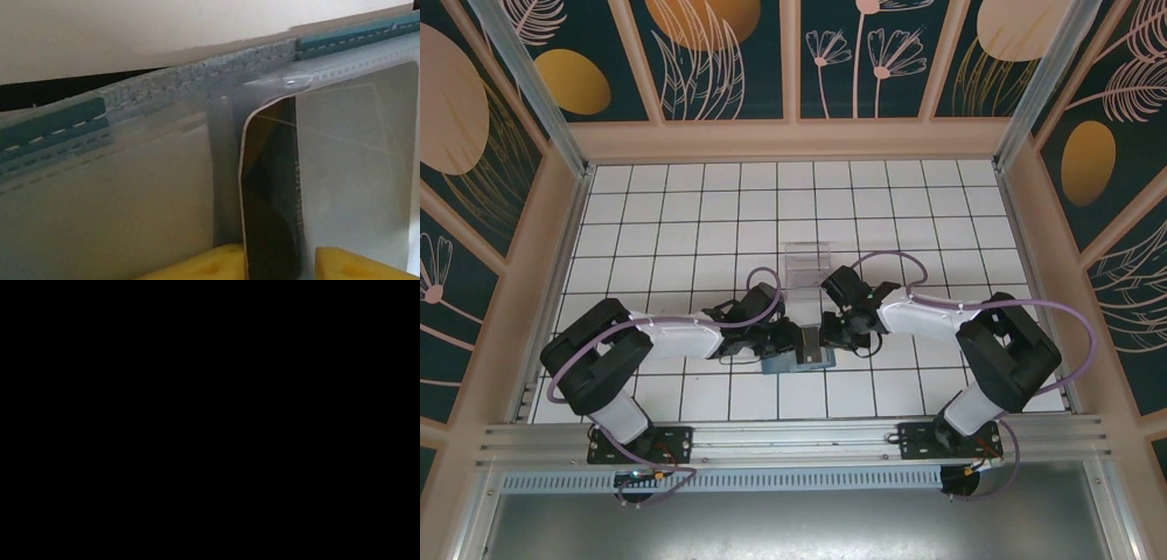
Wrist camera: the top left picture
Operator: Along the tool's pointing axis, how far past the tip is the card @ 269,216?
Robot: 0.5 centimeters
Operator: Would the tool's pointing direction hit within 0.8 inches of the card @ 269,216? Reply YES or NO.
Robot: YES
